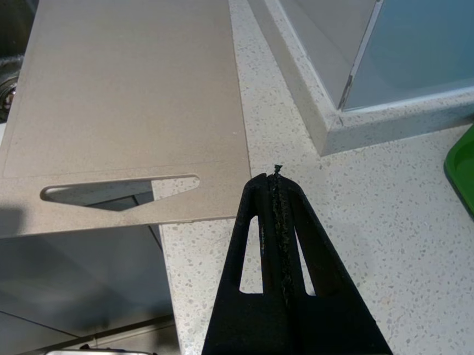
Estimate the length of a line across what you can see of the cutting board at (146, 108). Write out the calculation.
Physical size ~ 24.8 cm
Edge pixels: (8, 120), (240, 100)
Size in pixels = sqrt((240 - 8)**2 + (120 - 100)**2) = 233 px
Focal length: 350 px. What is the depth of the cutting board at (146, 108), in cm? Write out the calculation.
Distance from the camera = focal length * physical size / size in pixels = 350 * 24.8 / 233 = 37.3 cm
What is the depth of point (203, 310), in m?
0.283
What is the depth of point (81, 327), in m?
0.886
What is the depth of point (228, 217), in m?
0.320
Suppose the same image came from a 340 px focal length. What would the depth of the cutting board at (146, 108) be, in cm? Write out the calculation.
Distance from the camera = focal length * physical size / size in pixels = 340 * 24.8 / 233 = 36.2 cm
